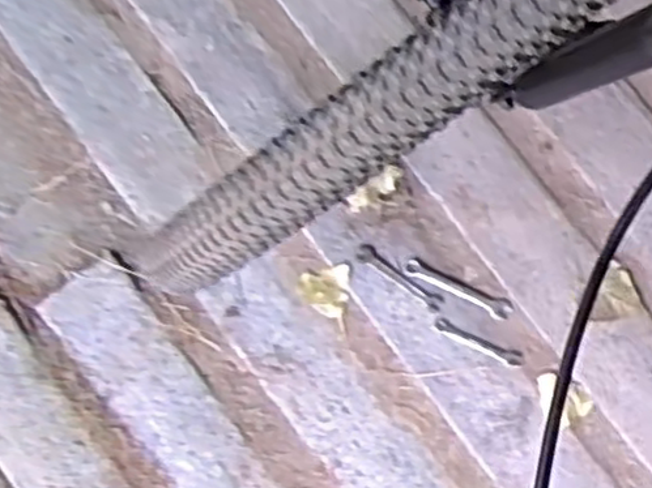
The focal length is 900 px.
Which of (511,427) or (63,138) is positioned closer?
(511,427)

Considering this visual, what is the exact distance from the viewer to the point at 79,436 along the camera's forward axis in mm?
1078

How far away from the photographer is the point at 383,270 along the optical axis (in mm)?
1052

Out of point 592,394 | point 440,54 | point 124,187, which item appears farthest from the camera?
point 124,187

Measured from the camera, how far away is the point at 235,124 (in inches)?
43.43

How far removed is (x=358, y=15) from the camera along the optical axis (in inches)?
43.33

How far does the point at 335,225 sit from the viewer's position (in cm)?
106.3

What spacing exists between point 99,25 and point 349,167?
71.5 cm

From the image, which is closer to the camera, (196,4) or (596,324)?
(596,324)

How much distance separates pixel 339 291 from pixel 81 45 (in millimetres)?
417

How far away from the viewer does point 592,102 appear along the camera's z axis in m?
1.033

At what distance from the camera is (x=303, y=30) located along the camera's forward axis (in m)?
1.107

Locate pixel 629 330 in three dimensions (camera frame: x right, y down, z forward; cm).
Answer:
(34.6, 9.9, 99.5)

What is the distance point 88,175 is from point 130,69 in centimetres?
13.3

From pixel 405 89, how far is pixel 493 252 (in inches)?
23.35

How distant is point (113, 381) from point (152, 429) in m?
0.071

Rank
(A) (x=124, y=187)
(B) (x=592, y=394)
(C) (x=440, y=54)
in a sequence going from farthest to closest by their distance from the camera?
(A) (x=124, y=187)
(B) (x=592, y=394)
(C) (x=440, y=54)

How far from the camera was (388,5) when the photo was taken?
1.103 meters

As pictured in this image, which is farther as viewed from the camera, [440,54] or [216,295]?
[216,295]

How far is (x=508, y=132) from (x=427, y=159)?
10.1 cm

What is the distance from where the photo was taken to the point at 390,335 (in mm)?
1041

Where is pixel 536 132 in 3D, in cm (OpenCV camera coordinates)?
(24.7, -13.2, 104.6)

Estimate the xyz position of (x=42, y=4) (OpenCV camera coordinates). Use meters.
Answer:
(-0.323, -0.277, 1.130)
